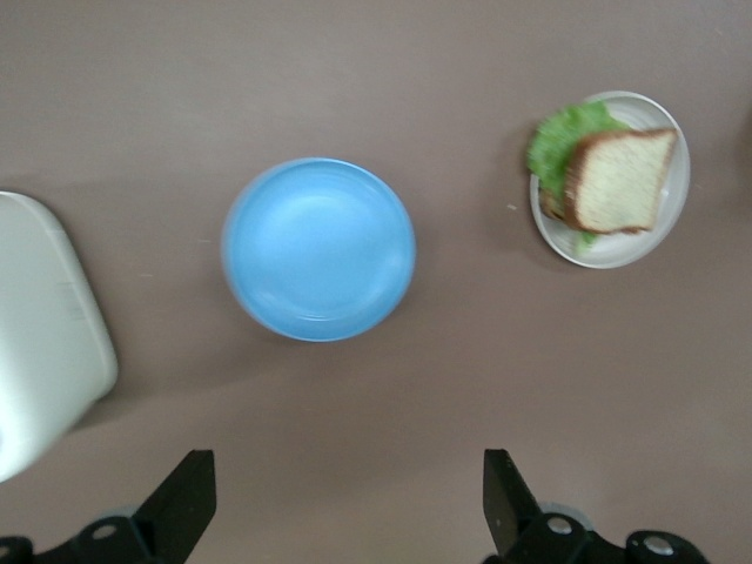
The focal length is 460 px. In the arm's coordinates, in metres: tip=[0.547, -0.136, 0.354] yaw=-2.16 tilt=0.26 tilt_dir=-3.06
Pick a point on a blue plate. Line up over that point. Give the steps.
Blue plate: pixel (320, 241)
Going straight down, the gripper lands at: (317, 252)
Error right in the picture ≈ 0.004 m
Error up in the picture ≈ 0.012 m
Picture right, in the arm's axes = (cos(yaw), sin(yaw)) = (cos(-2.16), sin(-2.16)) = (-0.556, -0.831)
Picture up, in the arm's axes = (-sin(yaw), cos(yaw)) = (0.831, -0.556)
Move = error right × picture right + error up × picture up = 0.004 × (-0.556, -0.831) + 0.012 × (0.831, -0.556) = (0.008, -0.010) m
New position = tip + move = (0.547, -0.136) + (0.008, -0.010) = (0.555, -0.146) m
Distance to move = √(0.008² + (-0.010)²) = 0.013 m
Lined up already (within 0.02 m)? 0.013 < 0.02, so yes
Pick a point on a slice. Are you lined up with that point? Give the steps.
Slice: pixel (617, 169)
Going straight down, the gripper lands at: (317, 252)
Error right in the picture ≈ 0.316 m
Error up in the picture ≈ 0.085 m
Picture right, in the arm's axes = (cos(yaw), sin(yaw)) = (cos(-2.16), sin(-2.16)) = (-0.556, -0.831)
Picture up, in the arm's axes = (-sin(yaw), cos(yaw)) = (0.831, -0.556)
Move = error right × picture right + error up × picture up = 0.316 × (-0.556, -0.831) + 0.085 × (0.831, -0.556) = (-0.105, -0.310) m
New position = tip + move = (0.547, -0.136) + (-0.105, -0.310) = (0.442, -0.446) m
Distance to move = √((-0.105)² + (-0.310)²) = 0.327 m
Lined up (within 0.02 m)? 0.327 ≥ 0.02, so no
